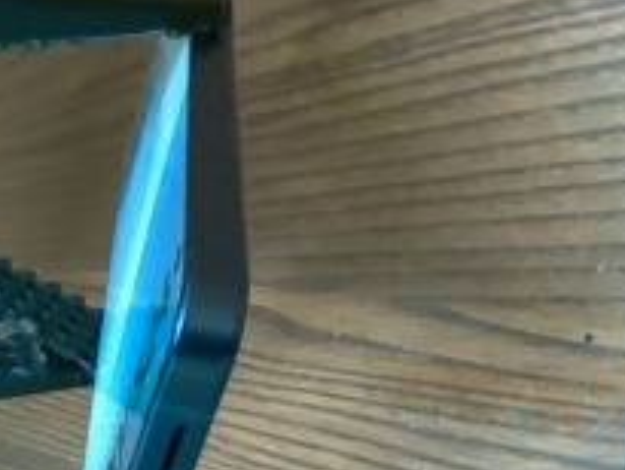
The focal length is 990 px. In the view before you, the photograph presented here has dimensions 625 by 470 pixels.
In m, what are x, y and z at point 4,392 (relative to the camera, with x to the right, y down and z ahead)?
(-0.062, 0.031, 0.194)

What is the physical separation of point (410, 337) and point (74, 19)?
0.178m

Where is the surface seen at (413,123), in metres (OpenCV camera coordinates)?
(0.029, -0.034, 0.304)

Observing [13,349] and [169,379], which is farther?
[13,349]

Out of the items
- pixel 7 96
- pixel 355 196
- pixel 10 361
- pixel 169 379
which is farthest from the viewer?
pixel 7 96

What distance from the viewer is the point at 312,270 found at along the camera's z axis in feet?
1.061

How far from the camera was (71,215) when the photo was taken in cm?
38.2

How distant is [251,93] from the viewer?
0.336m

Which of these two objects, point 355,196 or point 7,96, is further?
point 7,96

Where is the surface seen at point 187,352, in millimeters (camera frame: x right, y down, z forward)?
(-14, 13, 107)

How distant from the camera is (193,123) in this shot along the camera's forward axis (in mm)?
140

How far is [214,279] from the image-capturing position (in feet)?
0.364

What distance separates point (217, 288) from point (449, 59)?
203mm

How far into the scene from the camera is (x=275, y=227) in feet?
1.088

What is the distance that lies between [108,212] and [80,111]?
0.140 feet

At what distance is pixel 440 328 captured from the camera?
300 mm

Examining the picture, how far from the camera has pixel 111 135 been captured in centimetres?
37.1

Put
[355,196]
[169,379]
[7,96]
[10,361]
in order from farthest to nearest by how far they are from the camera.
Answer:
[7,96] → [355,196] → [10,361] → [169,379]

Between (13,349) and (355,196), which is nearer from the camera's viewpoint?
(13,349)

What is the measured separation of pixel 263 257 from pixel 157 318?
21.4 centimetres

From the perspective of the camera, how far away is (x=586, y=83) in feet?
0.910

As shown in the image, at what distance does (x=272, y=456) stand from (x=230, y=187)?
0.220m

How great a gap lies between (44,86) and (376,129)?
15.4cm
